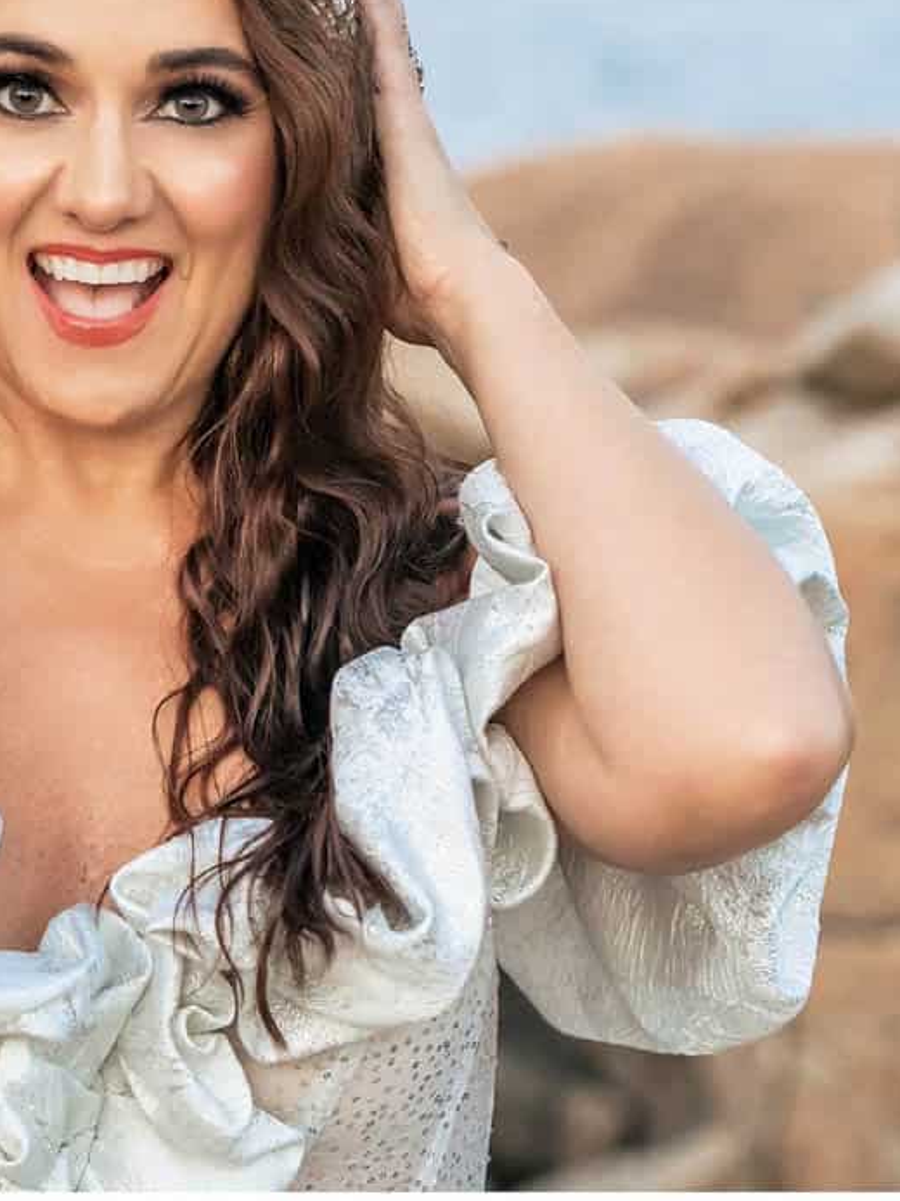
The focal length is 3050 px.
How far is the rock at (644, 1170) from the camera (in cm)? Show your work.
Opposite edges: (530, 1184), (753, 1184)
Actual size ~ 38.6 cm
Size in pixels = 753 - 530 = 223 px
Distance = focal length * actual size / size in pixels = 3050 * 38.6 / 223 = 527.9 cm
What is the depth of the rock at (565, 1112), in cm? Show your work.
Opposite edges: (526, 1039), (526, 1186)
Actual size ~ 26.0 cm
Size in pixels = 1186 - 1039 = 147 px
Distance = focal length * actual size / size in pixels = 3050 * 26.0 / 147 = 539.5 cm
